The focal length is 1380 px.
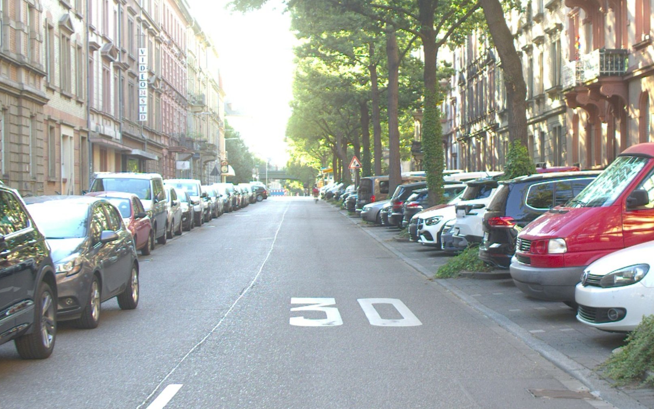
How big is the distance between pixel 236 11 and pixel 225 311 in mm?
18573

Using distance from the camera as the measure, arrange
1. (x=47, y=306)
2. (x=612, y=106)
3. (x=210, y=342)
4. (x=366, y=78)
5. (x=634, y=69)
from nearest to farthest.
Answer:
(x=47, y=306) < (x=210, y=342) < (x=634, y=69) < (x=612, y=106) < (x=366, y=78)

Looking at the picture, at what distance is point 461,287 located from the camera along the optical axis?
21.1 m

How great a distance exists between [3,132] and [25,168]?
2.92 m

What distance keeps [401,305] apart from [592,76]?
33.8m

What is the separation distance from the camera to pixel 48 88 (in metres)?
47.5

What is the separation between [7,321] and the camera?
10.9m

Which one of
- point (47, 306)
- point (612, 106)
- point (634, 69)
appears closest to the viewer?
point (47, 306)

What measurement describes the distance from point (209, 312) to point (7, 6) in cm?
2724

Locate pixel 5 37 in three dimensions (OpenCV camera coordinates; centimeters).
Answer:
(-978, -505, 4221)

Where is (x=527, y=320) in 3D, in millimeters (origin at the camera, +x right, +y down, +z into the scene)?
(2329, 1335, 16083)

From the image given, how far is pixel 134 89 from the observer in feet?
241

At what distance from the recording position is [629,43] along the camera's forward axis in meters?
46.5

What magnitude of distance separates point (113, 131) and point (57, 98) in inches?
591

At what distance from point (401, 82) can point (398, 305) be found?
150 feet

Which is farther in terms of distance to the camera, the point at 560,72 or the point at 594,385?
the point at 560,72

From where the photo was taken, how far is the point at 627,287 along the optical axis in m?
12.7

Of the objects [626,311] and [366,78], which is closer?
[626,311]

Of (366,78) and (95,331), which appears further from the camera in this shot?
(366,78)

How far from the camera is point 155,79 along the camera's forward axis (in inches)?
3097

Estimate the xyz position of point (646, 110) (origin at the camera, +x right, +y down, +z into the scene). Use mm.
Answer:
(10016, -2946, 43393)

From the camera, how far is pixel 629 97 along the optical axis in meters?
46.2

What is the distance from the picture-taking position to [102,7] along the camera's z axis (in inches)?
2449
